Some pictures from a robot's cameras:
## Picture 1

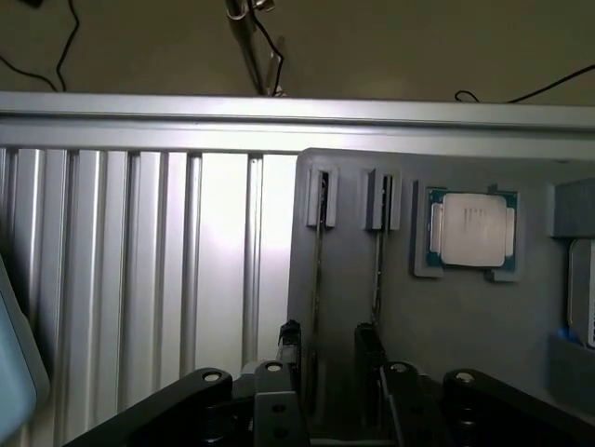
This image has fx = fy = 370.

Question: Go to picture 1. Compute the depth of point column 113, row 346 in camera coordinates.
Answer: 22.7 cm

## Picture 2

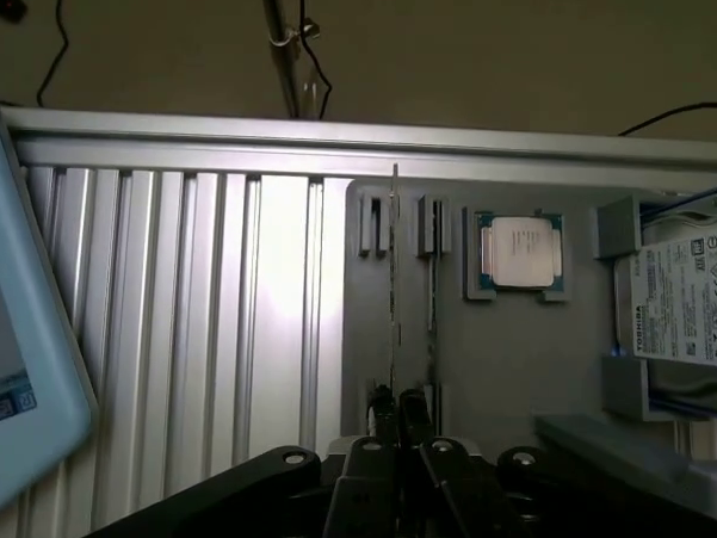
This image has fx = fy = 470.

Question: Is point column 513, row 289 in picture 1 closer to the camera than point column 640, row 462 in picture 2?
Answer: no

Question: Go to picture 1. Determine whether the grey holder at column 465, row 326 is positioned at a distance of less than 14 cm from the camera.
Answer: no

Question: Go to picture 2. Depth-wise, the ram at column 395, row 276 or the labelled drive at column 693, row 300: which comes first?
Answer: the labelled drive

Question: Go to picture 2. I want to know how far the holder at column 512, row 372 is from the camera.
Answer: 28.8 cm

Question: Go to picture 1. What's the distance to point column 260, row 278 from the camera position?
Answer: 22.9 cm

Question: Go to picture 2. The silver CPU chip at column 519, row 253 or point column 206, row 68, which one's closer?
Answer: the silver CPU chip at column 519, row 253

